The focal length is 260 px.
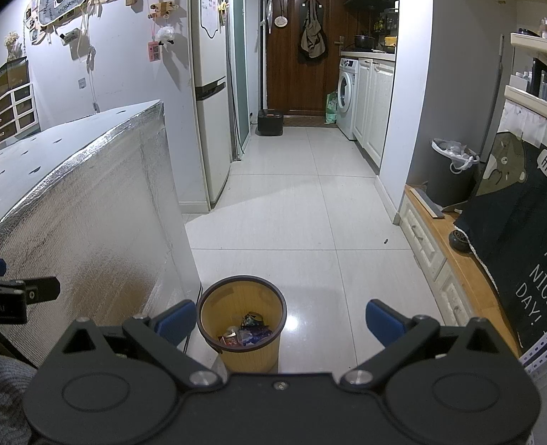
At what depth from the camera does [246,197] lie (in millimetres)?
1658

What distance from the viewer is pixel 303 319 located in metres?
0.948

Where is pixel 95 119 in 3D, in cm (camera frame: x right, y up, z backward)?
(-49.3, 29.1, -57.5)

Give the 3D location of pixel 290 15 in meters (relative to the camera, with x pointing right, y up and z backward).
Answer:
(0.169, 2.424, -2.407)

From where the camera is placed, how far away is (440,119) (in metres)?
1.016

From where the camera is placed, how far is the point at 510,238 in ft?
1.977

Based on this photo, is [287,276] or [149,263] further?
[287,276]

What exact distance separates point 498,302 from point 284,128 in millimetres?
2673

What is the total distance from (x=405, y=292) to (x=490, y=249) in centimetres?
43.4

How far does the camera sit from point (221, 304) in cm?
80.2

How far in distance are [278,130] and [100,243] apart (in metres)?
2.426

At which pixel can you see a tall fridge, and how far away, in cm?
(210, 107), 131.0 cm

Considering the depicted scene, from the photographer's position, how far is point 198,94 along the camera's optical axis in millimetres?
1157

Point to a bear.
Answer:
(508,161)

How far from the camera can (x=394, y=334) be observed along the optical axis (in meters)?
0.093

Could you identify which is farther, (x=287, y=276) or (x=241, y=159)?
(x=241, y=159)

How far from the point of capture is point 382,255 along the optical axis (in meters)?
1.216

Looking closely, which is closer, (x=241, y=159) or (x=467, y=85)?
(x=467, y=85)

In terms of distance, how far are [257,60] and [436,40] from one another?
225.9 cm
